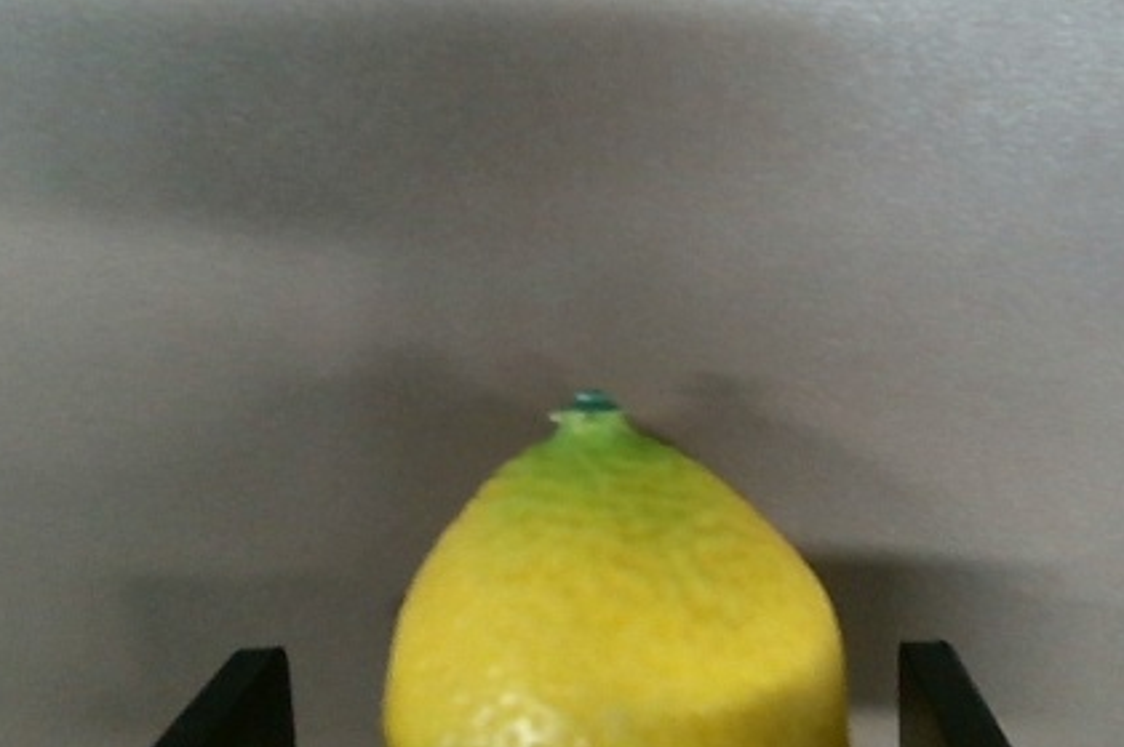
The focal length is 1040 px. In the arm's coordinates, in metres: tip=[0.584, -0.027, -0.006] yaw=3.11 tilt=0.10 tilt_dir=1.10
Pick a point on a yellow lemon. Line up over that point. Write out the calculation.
Yellow lemon: at (612, 681)
Where the gripper would land: (597, 657)
Error right in the picture ≈ 0.006 m
Error up in the picture ≈ 0.026 m (as if seen from straight overhead; perspective puts the point's pixel below the landing spot)
Picture right, in the arm's axes = (cos(yaw), sin(yaw)) = (cos(3.11), sin(3.11)) = (-1.000, 0.032)
Picture up, in the arm's axes = (-sin(yaw), cos(yaw)) = (-0.032, -1.000)
Move = error right · picture right + error up · picture up = 0.006 · (-1.000, 0.032) + 0.026 · (-0.032, -1.000) = (-0.007, -0.026) m
New position = tip + move = (0.584, -0.027) + (-0.007, -0.026) = (0.577, -0.053) m
Distance to move = √((-0.007)² + (-0.026)²) = 0.027 m
Lined up before moving (within 0.02 m)? 0.027 ≥ 0.02, so no
